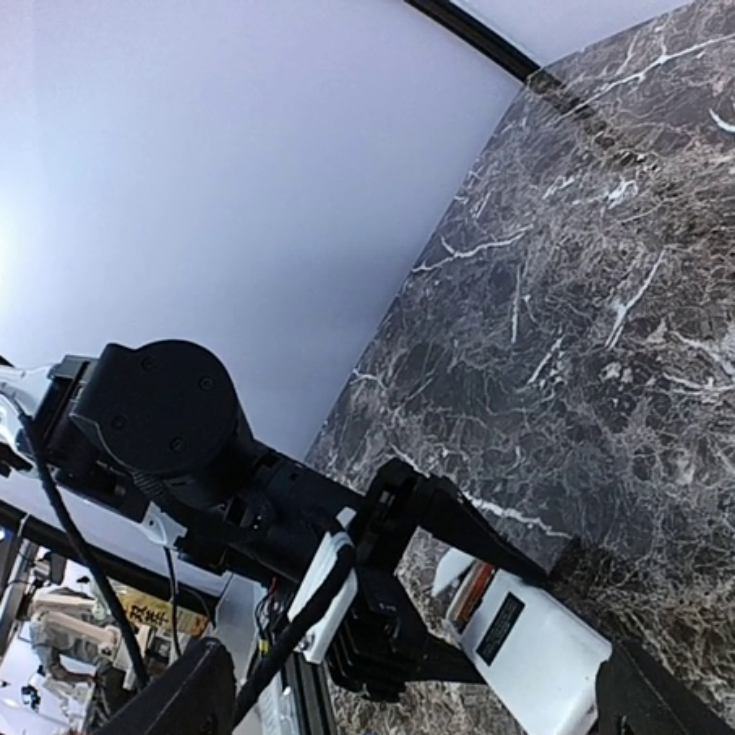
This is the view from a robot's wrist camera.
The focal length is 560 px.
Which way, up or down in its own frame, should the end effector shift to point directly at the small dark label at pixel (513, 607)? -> It's down in the gripper's frame.
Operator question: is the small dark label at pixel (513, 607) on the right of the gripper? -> yep
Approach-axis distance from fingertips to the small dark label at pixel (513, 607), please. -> 13 centimeters or so.
